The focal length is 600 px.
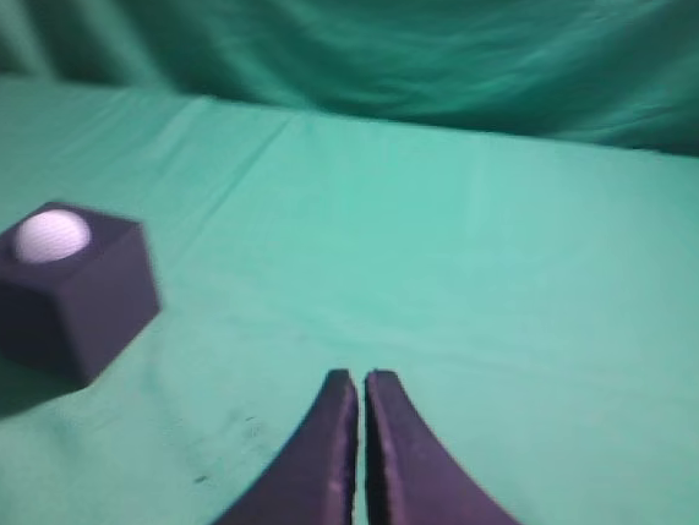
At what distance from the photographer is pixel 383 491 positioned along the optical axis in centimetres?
8.2

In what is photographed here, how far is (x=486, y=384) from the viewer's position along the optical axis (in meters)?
0.404

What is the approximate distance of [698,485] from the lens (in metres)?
0.344

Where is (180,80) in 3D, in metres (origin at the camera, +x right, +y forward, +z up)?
(-0.228, 0.812, 0.247)

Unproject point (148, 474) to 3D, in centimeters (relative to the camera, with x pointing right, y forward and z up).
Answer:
(-11.6, 35.8, -12.2)

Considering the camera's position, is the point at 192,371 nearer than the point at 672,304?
Yes

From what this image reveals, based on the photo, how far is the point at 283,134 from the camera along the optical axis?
702 mm

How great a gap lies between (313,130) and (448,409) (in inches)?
16.43

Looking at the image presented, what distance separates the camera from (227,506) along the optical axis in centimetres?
34.1

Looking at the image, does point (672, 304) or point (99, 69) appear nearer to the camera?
point (672, 304)

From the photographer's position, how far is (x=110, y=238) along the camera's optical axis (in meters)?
0.401

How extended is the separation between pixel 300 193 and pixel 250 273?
129 mm

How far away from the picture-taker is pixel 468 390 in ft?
1.312

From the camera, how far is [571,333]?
44.0cm

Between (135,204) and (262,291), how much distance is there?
0.634ft

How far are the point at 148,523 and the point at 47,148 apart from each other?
1.656 feet

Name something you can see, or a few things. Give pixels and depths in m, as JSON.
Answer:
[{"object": "ball", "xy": [50, 235], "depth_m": 0.385}, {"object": "cube", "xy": [70, 295], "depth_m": 0.370}]

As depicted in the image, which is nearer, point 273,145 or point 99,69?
point 273,145
